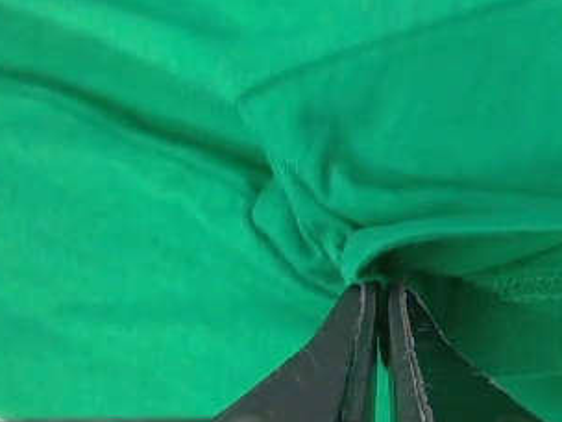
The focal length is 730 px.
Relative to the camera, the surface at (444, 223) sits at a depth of 5.8 inches.
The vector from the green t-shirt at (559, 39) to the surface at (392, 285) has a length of 2.3 inches.
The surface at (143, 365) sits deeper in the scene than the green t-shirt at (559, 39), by 2.7 inches.
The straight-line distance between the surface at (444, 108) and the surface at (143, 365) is 4.3 inches.
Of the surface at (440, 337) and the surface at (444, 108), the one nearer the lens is the surface at (440, 337).
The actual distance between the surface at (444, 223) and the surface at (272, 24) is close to 2.3 inches.
